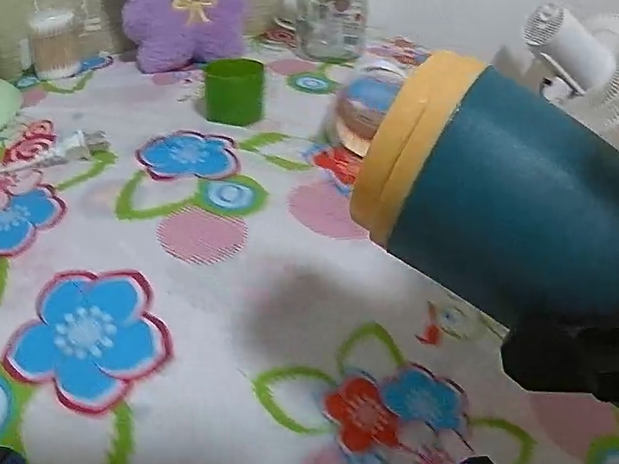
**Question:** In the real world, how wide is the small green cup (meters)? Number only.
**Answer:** 0.048

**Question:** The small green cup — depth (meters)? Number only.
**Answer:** 0.374

